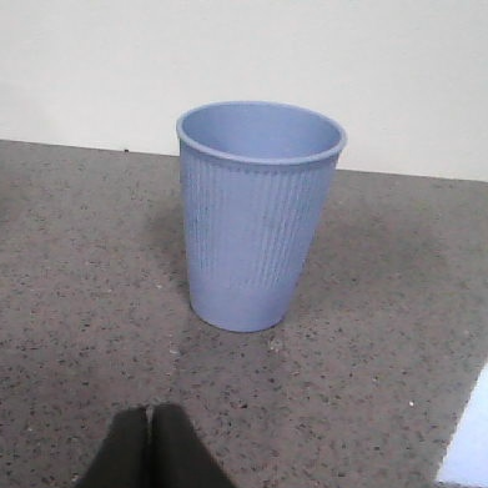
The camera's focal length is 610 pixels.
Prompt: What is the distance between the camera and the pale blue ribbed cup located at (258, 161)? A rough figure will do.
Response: about 0.26 m

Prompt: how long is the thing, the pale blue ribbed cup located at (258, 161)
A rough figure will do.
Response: about 0.12 m

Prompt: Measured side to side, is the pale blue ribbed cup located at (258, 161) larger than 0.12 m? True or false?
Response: false

